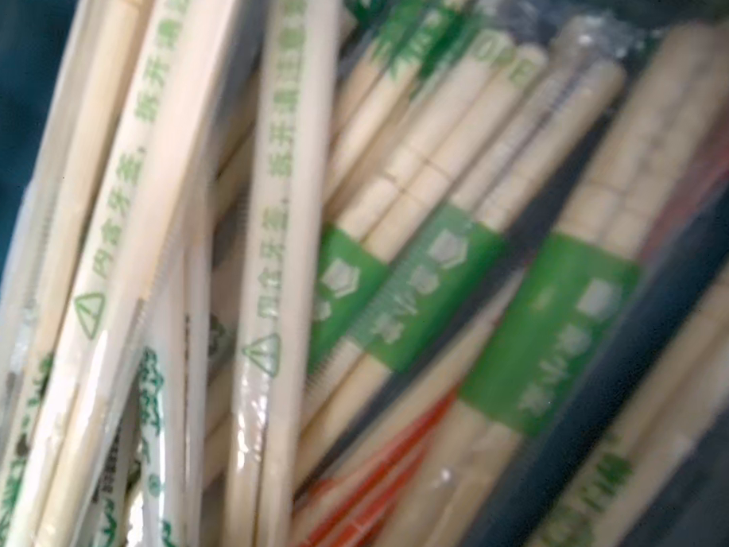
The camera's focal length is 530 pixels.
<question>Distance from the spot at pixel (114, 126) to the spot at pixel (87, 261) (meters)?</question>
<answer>roughly 0.021m</answer>
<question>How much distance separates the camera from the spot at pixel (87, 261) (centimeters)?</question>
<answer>Its depth is about 7.6cm.</answer>
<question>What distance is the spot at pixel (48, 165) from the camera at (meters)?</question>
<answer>Roughly 0.079m.</answer>
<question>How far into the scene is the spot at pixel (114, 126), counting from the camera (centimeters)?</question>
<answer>Roughly 7.9cm from the viewpoint.</answer>
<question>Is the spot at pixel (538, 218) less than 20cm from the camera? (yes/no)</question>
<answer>Yes.</answer>
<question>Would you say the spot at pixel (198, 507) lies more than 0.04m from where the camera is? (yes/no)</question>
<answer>Yes.</answer>
